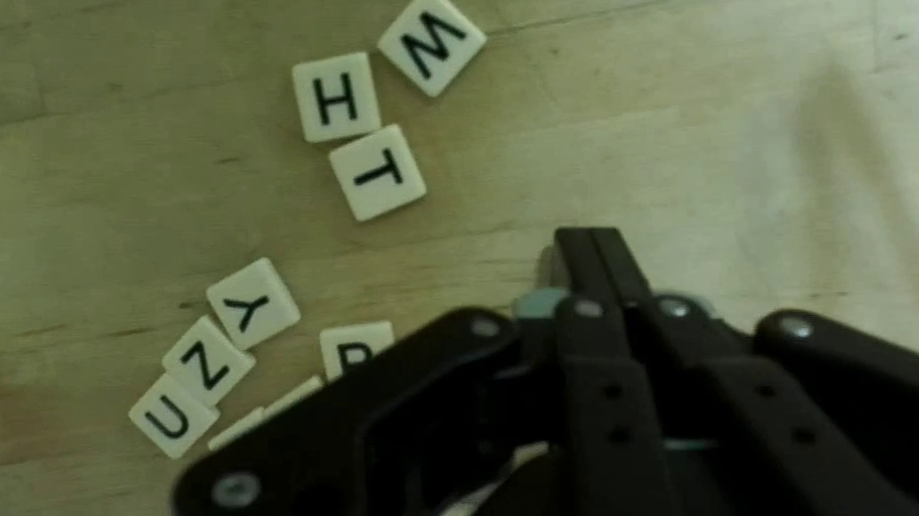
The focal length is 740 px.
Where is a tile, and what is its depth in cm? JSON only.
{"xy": [433, 41], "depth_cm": 17.0}
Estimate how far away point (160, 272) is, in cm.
19.6
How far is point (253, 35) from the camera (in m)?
0.18
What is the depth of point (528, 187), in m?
0.18
